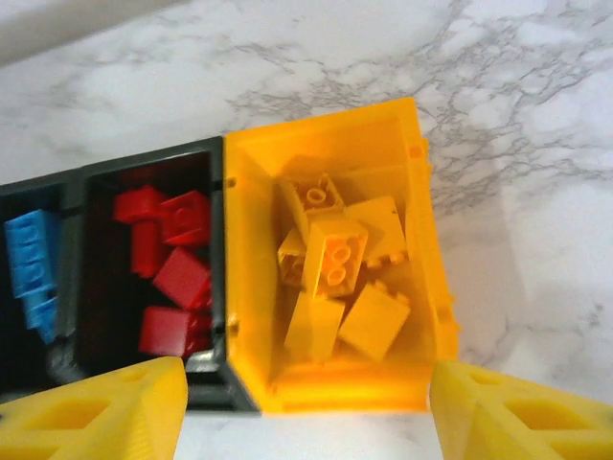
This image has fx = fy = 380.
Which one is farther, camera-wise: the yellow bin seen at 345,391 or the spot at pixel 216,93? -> Probably the spot at pixel 216,93.
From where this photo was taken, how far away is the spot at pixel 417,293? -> About 0.24m.
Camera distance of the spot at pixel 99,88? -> 0.40m.
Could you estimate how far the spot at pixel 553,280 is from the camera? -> It's 0.24m away.
